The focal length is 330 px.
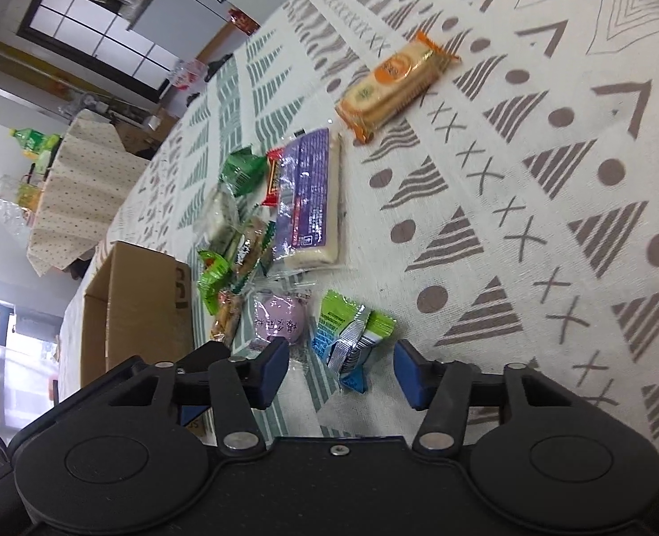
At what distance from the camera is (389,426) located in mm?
168

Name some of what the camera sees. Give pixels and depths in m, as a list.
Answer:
- blue-green packet (346,332): 0.171 m

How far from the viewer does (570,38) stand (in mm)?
132

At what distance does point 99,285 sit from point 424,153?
1.268 ft

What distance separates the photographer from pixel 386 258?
19.3 cm

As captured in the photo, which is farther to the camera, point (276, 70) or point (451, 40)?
point (276, 70)

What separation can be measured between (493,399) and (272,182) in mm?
236

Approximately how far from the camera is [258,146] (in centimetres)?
33.0

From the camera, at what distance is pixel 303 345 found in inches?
8.64

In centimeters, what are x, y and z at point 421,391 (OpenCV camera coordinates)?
(2.8, 3.8, 9.4)

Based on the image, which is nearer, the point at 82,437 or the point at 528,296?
the point at 82,437

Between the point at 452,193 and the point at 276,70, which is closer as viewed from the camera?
the point at 452,193

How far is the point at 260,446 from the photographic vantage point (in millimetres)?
55

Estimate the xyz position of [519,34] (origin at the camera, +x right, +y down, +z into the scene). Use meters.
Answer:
(0.131, -0.163, 0.160)

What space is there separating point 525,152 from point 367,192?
0.345 ft

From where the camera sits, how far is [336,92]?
0.275 meters

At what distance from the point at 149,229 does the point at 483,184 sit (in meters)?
0.555

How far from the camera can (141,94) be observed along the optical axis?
2630 mm
